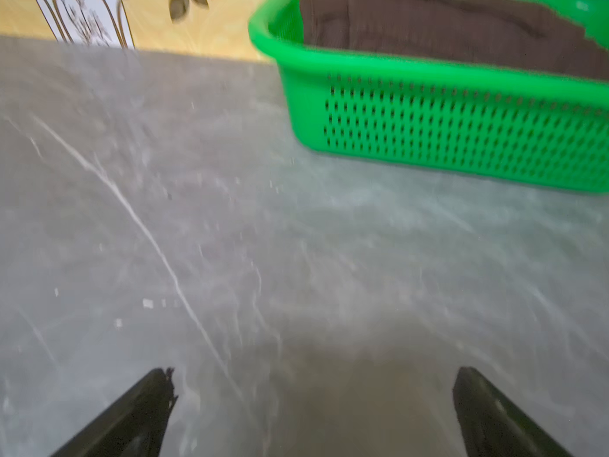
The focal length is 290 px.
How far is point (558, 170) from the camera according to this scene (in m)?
0.23

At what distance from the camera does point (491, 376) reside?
15.9cm

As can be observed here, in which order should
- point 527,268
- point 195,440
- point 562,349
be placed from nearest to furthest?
point 195,440, point 562,349, point 527,268

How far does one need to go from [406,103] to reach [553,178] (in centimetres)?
13.8

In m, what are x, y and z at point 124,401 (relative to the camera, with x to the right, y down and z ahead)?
(-0.046, 0.042, 0.076)

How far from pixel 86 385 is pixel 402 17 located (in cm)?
36.3

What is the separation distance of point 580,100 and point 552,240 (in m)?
0.09

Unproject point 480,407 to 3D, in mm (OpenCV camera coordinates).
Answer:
(49, 46, 84)

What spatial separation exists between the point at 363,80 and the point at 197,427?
0.22 m

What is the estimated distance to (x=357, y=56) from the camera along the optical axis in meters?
0.19

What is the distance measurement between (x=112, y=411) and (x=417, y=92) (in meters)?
0.23

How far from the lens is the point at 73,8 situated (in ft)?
1.31

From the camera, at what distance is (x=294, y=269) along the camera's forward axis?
19.5cm

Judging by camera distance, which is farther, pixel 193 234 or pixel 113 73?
pixel 113 73

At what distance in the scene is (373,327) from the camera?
17.2 cm

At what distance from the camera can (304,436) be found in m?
0.14

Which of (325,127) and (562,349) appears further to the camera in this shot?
(325,127)

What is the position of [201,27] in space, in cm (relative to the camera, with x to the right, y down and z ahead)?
(-14.6, -26.6, 40.2)

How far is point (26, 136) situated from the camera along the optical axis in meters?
0.28

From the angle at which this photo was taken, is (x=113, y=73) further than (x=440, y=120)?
Yes

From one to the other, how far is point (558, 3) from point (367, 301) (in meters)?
0.36

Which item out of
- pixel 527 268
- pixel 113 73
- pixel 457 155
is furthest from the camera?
pixel 113 73

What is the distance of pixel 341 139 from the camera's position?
252mm
